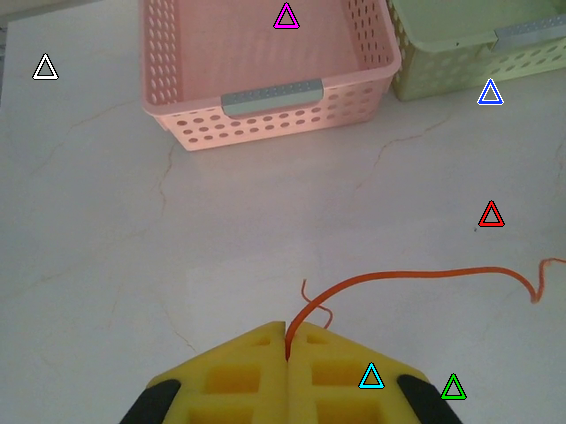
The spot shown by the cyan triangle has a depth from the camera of six centimetres.
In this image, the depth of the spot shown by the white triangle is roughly forty-one centimetres.
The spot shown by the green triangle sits twenty-six centimetres from the camera.
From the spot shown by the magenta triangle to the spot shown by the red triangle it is thirty centimetres.
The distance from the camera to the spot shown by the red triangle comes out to thirty-one centimetres.
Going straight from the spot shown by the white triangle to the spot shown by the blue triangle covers fifty centimetres.
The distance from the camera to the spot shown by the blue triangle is thirty-five centimetres.
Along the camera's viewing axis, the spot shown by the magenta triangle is forty centimetres out.
